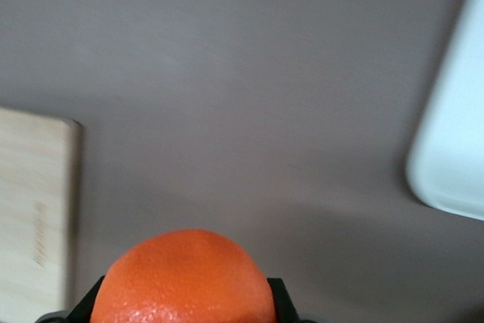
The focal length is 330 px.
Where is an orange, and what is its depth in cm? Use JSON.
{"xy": [184, 309], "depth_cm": 10.6}
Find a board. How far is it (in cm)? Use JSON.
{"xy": [6, 163], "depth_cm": 32.5}
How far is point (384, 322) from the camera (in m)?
0.29
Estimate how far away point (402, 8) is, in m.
0.24
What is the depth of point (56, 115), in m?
0.32
